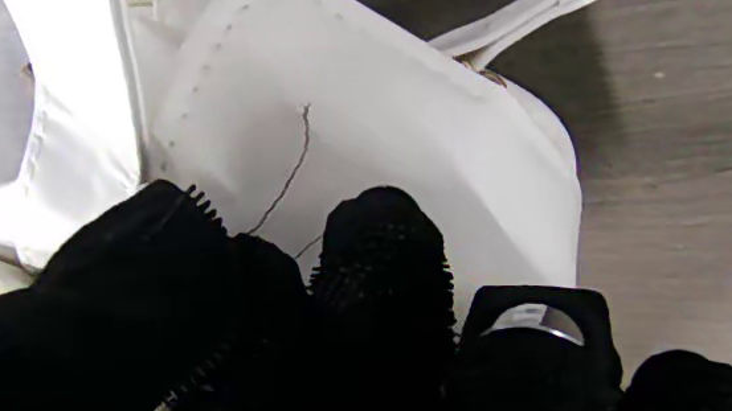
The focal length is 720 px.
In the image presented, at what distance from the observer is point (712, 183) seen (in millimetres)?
147

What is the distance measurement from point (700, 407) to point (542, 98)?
76mm

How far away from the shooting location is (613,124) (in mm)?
147

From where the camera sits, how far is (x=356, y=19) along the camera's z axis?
0.126 metres

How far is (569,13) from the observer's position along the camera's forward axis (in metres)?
0.132

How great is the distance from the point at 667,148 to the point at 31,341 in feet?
0.403

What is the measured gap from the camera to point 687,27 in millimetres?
126

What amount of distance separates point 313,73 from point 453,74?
0.024 meters

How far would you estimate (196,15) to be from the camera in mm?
134

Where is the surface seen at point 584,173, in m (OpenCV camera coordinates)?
(0.047, -0.006, 0.159)

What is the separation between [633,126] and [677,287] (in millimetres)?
51

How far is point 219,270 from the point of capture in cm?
8.5

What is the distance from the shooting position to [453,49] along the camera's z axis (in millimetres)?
140

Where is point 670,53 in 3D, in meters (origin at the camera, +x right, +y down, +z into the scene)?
(0.053, -0.026, 0.130)

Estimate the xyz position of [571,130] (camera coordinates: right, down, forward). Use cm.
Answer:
(4.2, -1.5, 15.2)

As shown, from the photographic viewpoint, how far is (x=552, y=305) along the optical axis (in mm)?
95
